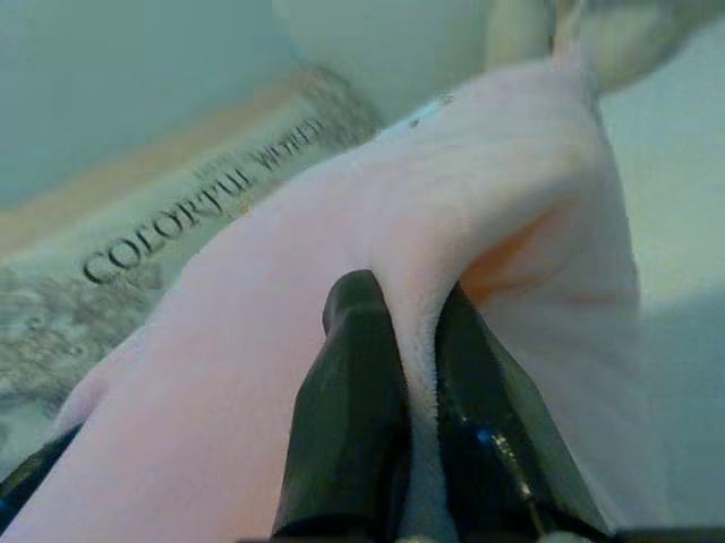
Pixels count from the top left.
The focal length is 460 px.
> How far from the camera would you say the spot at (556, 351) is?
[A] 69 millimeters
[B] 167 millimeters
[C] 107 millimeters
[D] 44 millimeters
C
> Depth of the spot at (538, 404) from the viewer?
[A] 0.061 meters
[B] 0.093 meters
A
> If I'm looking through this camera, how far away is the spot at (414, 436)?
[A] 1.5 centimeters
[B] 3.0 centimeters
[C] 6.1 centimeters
C
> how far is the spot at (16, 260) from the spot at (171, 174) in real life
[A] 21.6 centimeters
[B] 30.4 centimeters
B
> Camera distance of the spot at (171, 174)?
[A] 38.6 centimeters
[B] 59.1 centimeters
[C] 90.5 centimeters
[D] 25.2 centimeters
C
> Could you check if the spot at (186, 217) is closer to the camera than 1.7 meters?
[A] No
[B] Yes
B
